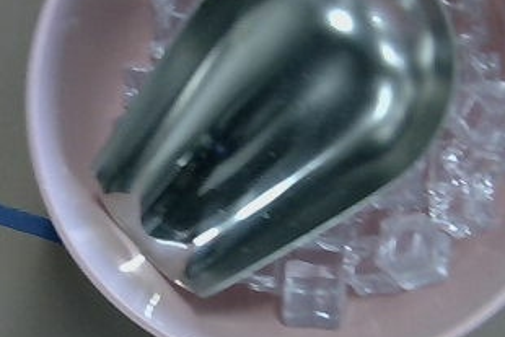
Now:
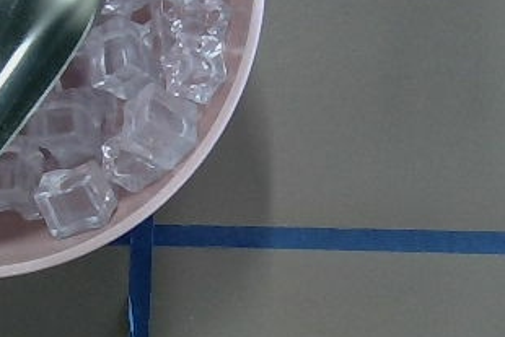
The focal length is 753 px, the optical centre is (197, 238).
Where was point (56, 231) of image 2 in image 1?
[287, 316]
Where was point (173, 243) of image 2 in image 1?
hidden
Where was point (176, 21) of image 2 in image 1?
[453, 155]
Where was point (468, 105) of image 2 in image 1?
out of view
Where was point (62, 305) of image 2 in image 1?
out of view
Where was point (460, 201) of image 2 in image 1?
out of view
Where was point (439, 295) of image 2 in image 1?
out of view
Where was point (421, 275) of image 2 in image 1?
out of view
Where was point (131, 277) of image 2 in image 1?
out of view
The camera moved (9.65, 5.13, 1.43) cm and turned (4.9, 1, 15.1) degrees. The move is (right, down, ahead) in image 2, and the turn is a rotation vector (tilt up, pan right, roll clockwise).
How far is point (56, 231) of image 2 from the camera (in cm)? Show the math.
In image 1: (287, 316)
Lens distortion: small
Corrected for the turn = (287, 316) rotated by (-4.9, -1, -15.1) degrees = (301, 356)
Disparity in x = 301 - 56 = 245 px
Pixels from centre = 301 - 197 = 104 px
Depth = (focal length * move right - pixels from centre * move ahead) / disparity = (753 * 9.65 - 104 * 1.43) / 245 = (7266.45 - 148.72) / 245 = 7117.73 / 245 = 29.1 cm
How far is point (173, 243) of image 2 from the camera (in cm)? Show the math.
In image 1: hidden, so can't triangulate
Depth: about 34.2 cm
